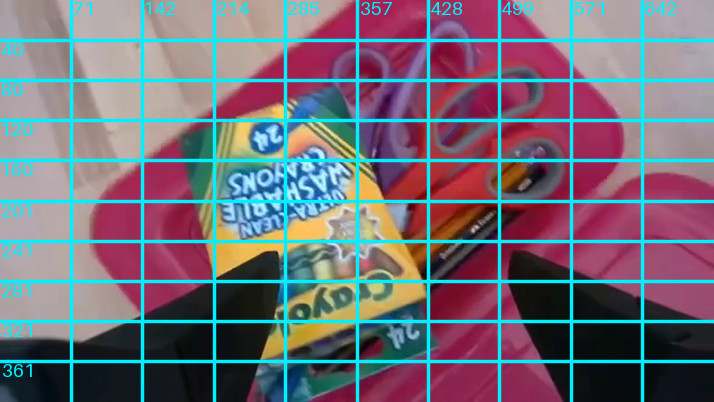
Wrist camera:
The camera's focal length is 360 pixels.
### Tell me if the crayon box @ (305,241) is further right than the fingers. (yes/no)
no

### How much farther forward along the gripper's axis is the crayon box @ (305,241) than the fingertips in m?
approximately 0.027 m

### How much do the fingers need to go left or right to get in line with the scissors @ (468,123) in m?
0.041 m right

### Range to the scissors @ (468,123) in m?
approximately 0.171 m

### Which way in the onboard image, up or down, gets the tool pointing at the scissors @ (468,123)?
up

